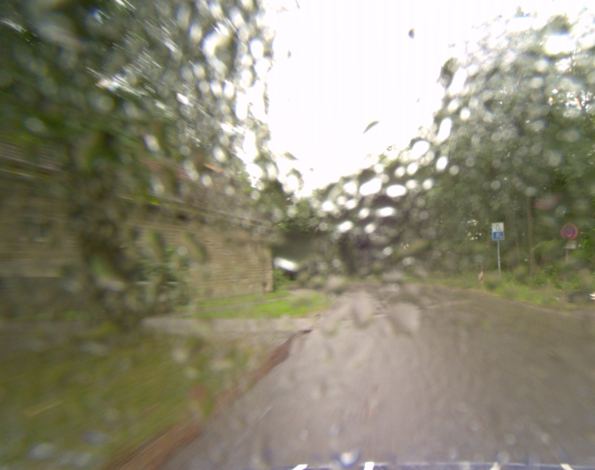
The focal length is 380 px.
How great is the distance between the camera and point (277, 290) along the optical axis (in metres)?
29.9

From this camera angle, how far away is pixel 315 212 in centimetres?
5174

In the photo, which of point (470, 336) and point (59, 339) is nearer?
point (470, 336)

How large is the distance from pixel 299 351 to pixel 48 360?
419 cm

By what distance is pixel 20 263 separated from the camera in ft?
42.5

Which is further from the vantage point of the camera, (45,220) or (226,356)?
(45,220)

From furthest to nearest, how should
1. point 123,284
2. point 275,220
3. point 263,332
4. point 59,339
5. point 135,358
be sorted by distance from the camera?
point 275,220
point 263,332
point 59,339
point 123,284
point 135,358

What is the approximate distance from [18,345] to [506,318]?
11976mm

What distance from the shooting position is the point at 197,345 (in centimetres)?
844

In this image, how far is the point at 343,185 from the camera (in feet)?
141

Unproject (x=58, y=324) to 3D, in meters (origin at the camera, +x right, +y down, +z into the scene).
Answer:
(-6.14, 2.43, 11.39)

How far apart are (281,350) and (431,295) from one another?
13.5 m

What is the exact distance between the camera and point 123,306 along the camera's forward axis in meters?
6.78

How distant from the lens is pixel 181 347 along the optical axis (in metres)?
7.36

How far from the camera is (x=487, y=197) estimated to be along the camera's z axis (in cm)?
2437

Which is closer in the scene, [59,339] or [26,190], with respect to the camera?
[59,339]

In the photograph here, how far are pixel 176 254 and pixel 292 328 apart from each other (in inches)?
334

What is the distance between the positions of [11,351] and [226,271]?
15.4m

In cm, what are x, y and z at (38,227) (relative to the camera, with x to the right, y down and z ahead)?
(-891, -15, 1576)

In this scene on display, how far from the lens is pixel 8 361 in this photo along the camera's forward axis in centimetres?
723

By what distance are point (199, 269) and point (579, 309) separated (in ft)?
49.3

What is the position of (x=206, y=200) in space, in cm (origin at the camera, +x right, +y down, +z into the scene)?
(-470, -181, 2281)

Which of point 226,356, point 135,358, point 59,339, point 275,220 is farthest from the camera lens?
point 275,220
